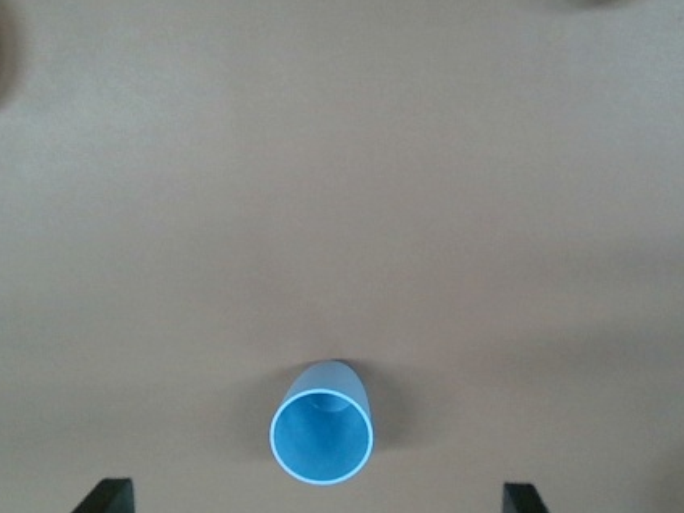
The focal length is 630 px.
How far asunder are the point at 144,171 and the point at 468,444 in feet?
1.255

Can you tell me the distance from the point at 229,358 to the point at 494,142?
11.94 inches

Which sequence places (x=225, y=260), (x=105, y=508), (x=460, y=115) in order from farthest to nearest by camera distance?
(x=225, y=260), (x=460, y=115), (x=105, y=508)

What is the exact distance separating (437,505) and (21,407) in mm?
406

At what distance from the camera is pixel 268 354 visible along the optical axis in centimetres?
57.1

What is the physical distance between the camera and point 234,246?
0.555 metres

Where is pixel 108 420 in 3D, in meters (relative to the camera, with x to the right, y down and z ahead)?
(-0.219, 0.155, 0.592)

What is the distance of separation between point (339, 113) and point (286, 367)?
23.1cm

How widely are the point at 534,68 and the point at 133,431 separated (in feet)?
1.597

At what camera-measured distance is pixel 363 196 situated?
540 mm

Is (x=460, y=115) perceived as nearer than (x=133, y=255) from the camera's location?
Yes

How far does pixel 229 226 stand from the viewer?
1.811 feet

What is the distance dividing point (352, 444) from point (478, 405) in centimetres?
13.5

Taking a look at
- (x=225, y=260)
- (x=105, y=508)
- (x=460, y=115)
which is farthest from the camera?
(x=225, y=260)

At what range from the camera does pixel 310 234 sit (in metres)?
0.549

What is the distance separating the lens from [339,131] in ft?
1.746

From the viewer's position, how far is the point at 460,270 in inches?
21.51

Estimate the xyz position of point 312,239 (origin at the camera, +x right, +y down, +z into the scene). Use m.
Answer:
(-0.026, -0.015, 0.550)

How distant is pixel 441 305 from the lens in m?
0.553

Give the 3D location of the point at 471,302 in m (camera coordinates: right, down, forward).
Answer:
(0.116, 0.041, 0.551)

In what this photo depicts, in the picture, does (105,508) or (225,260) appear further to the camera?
(225,260)

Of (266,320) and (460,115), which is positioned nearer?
(460,115)

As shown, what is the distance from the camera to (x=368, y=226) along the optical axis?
54.5 centimetres
